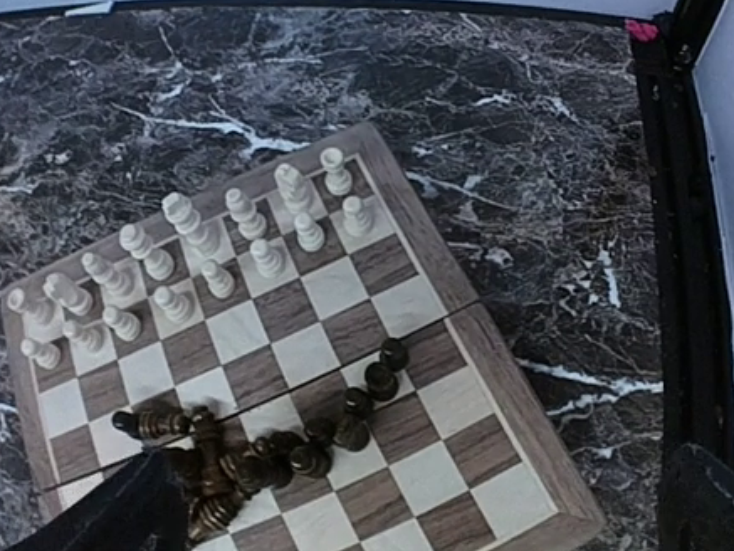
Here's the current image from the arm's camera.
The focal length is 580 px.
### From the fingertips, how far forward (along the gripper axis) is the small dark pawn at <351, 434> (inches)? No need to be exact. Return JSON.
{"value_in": 5}

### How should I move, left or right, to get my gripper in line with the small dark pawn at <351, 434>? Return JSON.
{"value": "left"}

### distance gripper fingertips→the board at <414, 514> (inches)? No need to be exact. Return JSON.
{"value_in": 8}

